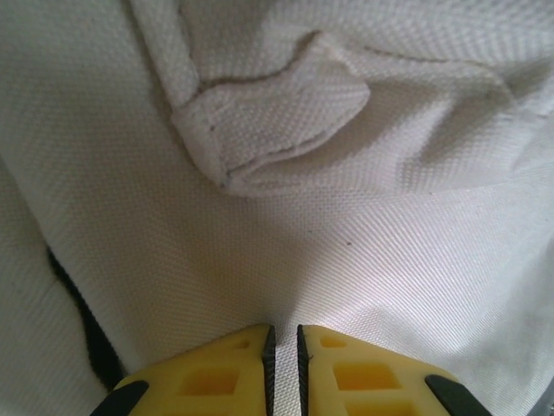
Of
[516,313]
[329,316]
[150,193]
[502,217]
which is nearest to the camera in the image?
[150,193]

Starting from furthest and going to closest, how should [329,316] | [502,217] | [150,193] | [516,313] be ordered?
[516,313] → [502,217] → [329,316] → [150,193]

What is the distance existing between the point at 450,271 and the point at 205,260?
0.08 meters

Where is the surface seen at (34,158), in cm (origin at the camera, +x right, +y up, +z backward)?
(-4.2, 0.9, -6.1)

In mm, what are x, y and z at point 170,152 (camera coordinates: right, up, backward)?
(-22, 11, -71)

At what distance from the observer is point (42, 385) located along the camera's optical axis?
7.7 cm

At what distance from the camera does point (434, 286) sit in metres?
0.12

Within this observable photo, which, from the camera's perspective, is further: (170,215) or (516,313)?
(516,313)

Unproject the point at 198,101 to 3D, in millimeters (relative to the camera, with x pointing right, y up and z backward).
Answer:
(-15, 20, -67)

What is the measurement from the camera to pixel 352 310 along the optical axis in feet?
0.33

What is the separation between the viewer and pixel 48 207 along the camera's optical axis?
0.06 meters

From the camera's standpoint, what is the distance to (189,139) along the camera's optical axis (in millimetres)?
69

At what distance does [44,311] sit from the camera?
7.3 cm

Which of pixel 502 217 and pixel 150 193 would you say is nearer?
pixel 150 193

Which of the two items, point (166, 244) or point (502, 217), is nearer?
point (166, 244)

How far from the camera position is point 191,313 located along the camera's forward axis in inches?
3.21

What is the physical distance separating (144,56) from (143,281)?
0.147ft

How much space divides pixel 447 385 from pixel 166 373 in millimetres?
51

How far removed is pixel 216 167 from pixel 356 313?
0.200 ft

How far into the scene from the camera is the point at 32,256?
0.231ft

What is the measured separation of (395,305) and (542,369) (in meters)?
0.12

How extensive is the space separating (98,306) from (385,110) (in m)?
0.08

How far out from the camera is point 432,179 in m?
0.09
